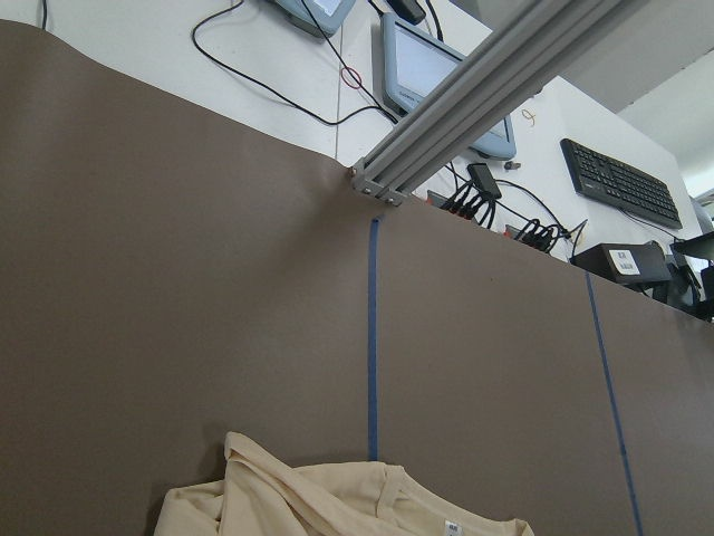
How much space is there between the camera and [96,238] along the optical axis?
403mm

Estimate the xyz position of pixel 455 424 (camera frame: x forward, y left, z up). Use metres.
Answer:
(0.528, -0.100, -0.156)

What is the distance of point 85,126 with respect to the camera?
0.435 meters

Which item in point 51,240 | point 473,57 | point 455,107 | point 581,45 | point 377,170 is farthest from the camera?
point 377,170

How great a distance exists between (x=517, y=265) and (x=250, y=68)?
45.8cm

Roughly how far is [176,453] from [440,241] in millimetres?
387

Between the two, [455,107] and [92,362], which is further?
[455,107]

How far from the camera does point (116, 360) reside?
37.5 cm

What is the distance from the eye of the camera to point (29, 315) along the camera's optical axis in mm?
356

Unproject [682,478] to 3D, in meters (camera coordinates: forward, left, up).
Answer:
(0.723, -0.455, -0.291)

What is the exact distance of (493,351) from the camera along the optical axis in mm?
608

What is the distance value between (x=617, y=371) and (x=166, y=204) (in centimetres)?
64.1

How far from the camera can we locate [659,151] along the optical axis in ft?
5.056

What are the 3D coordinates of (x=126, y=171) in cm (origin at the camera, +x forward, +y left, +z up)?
(44.0, 19.6, 8.4)

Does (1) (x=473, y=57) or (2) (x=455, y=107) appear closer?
(1) (x=473, y=57)

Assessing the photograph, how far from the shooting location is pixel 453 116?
481mm

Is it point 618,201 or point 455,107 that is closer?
point 455,107

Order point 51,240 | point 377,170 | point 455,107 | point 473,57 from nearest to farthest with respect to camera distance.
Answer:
point 51,240 → point 473,57 → point 455,107 → point 377,170

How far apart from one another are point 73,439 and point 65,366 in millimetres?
49

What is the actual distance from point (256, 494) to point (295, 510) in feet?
0.117

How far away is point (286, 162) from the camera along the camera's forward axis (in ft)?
1.788

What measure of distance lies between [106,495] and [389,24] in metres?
0.859

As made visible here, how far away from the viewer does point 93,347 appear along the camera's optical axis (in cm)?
37.0
